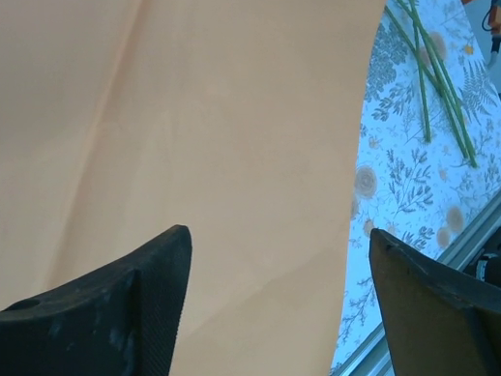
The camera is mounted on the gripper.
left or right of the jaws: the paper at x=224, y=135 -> left
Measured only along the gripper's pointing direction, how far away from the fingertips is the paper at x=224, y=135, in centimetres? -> around 18.9 centimetres
